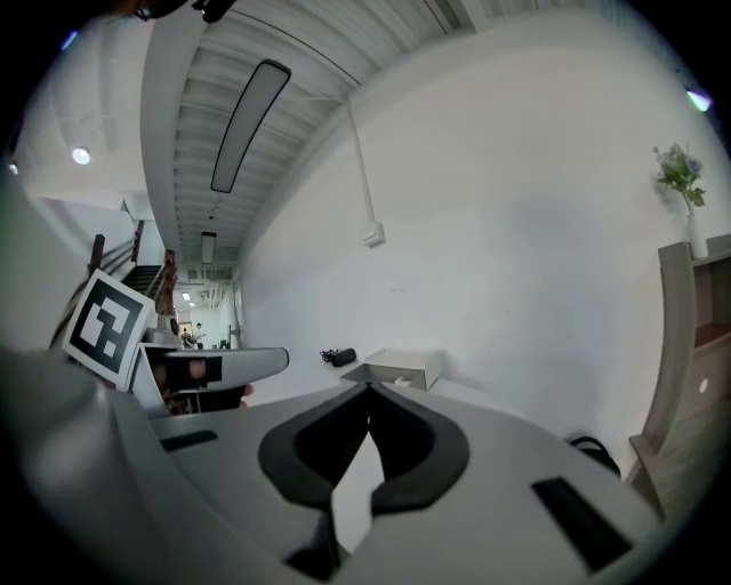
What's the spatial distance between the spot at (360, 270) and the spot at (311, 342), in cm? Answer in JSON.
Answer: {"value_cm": 65.7}
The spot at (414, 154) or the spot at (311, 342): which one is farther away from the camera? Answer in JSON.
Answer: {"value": "spot at (311, 342)"}
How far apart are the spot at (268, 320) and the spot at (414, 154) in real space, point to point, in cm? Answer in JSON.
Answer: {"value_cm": 192.1}
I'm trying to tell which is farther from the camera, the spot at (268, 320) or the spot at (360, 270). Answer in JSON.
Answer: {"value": "spot at (268, 320)"}
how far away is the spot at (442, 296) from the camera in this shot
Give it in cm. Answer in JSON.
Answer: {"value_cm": 57.0}
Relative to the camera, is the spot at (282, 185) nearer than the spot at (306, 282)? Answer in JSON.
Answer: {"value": false}
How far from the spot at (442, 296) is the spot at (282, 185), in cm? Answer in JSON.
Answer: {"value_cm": 186.1}
